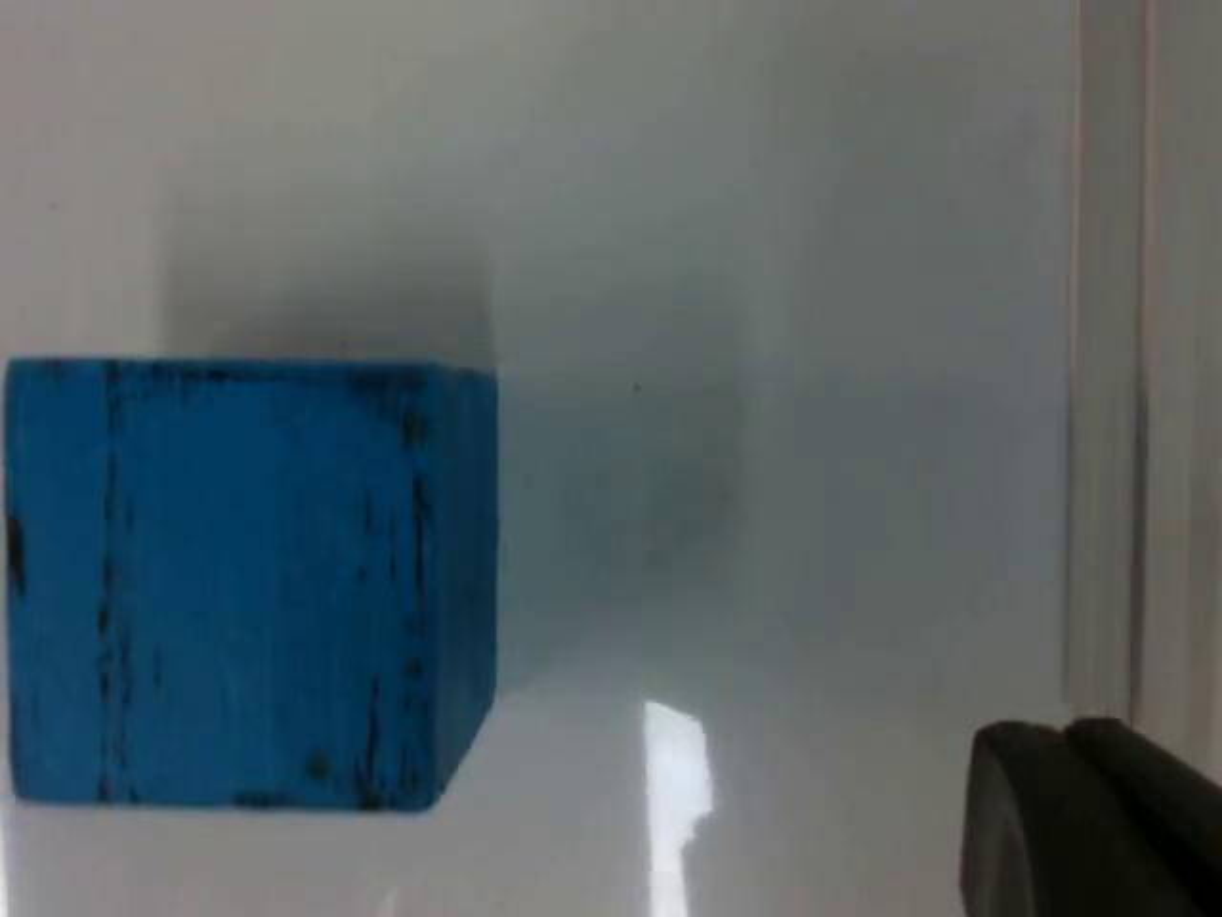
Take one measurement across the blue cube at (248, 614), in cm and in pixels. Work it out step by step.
True span ~ 5.3 cm
Opposite edges: (245, 806), (253, 361)
Span in the image = sqrt((253 - 245)**2 + (806 - 361)**2) = 445 px
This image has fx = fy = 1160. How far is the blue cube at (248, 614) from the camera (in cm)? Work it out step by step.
Depth = focal length * true span / span in the image = 1160 * 5.3 / 445 = 13.8 cm
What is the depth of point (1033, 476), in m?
0.182
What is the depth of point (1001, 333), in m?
0.181
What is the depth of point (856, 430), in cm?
18.4
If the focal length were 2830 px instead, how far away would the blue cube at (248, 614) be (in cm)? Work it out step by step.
Depth = focal length * true span / span in the image = 2830 * 5.3 / 445 = 33.7 cm
